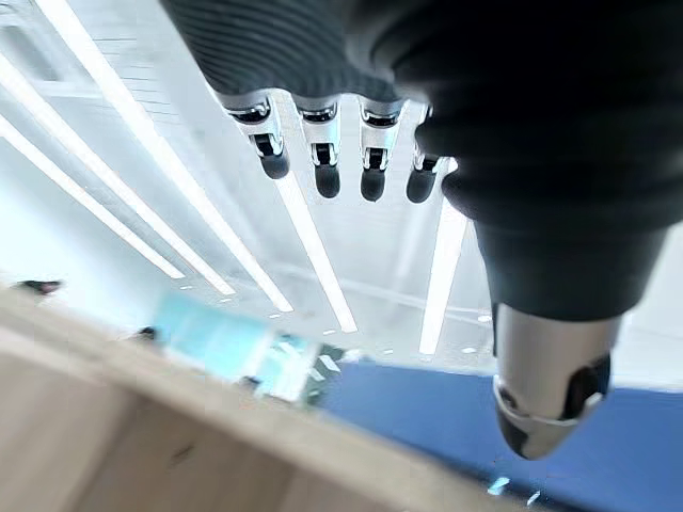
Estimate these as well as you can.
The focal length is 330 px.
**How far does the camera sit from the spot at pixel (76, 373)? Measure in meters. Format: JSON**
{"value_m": 0.15}

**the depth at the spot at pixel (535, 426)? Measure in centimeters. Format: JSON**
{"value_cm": 8}

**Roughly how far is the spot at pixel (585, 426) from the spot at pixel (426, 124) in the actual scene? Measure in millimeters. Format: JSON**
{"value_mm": 140}

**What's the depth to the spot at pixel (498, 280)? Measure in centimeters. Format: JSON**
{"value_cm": 7}

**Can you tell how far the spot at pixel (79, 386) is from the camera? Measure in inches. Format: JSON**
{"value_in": 6}

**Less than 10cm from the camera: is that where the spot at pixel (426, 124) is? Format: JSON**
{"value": true}

